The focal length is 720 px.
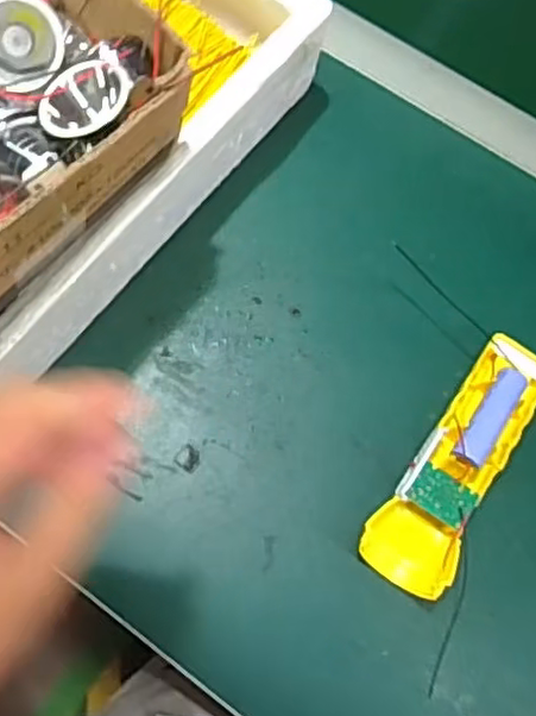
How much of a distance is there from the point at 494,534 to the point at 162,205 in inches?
10.81

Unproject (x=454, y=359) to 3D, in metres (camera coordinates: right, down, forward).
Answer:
(0.117, 0.000, 0.470)

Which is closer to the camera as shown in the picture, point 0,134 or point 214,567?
point 0,134

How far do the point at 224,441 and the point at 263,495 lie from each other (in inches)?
1.56

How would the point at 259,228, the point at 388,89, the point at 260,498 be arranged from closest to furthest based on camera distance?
the point at 260,498 → the point at 259,228 → the point at 388,89

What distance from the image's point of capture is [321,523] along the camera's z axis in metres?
0.432

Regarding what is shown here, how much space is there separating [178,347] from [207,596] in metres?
0.150

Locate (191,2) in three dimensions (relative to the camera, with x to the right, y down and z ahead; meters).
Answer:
(-0.053, -0.243, 0.479)

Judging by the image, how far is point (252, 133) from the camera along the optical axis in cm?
47.7

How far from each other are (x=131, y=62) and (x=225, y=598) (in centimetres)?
29.5

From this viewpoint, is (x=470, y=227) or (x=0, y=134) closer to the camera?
(x=0, y=134)

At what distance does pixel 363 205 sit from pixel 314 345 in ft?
0.357

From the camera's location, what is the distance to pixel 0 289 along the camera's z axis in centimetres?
33.2

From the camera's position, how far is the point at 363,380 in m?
0.464

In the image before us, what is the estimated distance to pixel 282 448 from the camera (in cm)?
44.4

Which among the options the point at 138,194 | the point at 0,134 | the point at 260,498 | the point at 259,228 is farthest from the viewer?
the point at 259,228

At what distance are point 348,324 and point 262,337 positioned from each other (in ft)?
0.190

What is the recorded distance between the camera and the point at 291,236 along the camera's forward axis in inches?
19.19

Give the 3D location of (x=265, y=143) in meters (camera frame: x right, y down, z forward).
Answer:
(-0.003, -0.152, 0.502)

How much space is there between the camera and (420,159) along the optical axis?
51.6 centimetres

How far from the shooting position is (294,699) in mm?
405

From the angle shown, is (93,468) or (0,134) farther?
(0,134)

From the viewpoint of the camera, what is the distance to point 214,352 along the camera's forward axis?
17.99 inches
